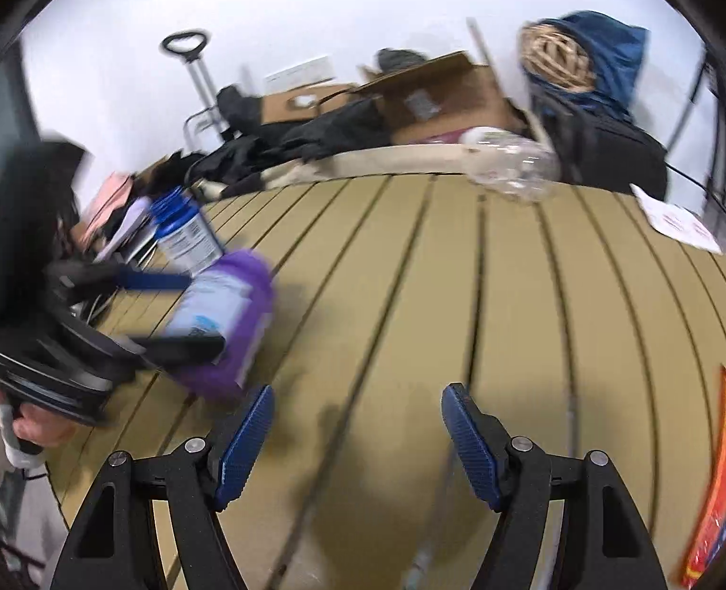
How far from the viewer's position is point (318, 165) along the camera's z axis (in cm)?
44.2

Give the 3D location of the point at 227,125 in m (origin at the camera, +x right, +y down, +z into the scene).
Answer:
(-0.431, -0.549, 0.749)

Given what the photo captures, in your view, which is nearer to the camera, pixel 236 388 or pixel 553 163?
pixel 236 388

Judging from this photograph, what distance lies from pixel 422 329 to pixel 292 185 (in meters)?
0.373

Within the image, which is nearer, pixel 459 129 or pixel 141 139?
pixel 459 129

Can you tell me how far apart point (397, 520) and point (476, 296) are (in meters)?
0.145

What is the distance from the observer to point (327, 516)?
0.110m

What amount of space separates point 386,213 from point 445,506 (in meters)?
0.264

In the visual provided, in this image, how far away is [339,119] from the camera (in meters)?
0.388

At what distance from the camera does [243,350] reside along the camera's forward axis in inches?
6.09

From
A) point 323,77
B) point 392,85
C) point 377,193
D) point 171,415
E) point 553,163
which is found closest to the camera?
point 171,415

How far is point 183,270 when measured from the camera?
0.936ft

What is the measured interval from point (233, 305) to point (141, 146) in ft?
5.640

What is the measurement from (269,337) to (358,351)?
0.239 feet

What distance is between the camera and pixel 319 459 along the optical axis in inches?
5.27

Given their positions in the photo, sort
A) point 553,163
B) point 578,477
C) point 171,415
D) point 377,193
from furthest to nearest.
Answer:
point 377,193, point 553,163, point 171,415, point 578,477

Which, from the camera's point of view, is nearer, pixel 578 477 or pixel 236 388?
pixel 578 477

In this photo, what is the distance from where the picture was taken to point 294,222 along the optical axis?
0.338 metres

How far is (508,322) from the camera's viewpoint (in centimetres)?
16.6

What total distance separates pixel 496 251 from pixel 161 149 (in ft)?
5.389

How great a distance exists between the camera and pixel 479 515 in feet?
0.312

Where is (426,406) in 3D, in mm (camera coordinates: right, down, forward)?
(34, 58, 143)

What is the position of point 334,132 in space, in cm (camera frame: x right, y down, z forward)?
(-4.3, -25.1, 39.9)
